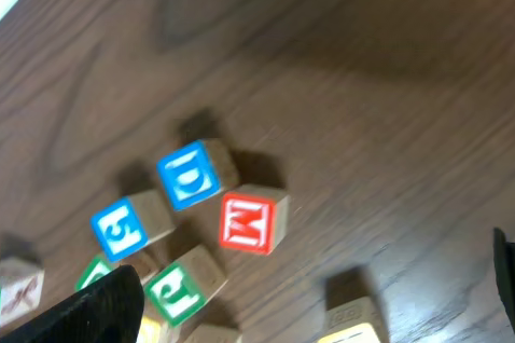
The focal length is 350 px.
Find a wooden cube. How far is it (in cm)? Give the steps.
Location: (3, 285)
Opposite edges: (5, 260), (5, 324)
Size in pixels = 324 - 260 = 64 px
Physical size ≈ 4.3 cm
Distance from the camera = focal length * physical size / size in pixels = 350 * 4.3 / 64 = 23.5 cm
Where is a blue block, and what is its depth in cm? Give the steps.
Location: (115, 223)
Opposite edges: (107, 207), (131, 253)
Size in pixels = sqrt((131 - 107)^2 + (253 - 207)^2) = 52 px
Physical size ≈ 3.0 cm
Distance from the camera = focal length * physical size / size in pixels = 350 * 3.0 / 52 = 20.2 cm
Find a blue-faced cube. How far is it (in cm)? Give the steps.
Location: (197, 170)
Opposite edges: (165, 187), (229, 157)
Size in pixels = sqrt((229 - 165)^2 + (187 - 157)^2) = 71 px
Physical size ≈ 4.0 cm
Distance from the camera = focal length * physical size / size in pixels = 350 * 4.0 / 71 = 19.7 cm
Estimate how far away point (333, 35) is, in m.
0.202
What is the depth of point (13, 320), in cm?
26.1
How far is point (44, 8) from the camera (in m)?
0.238
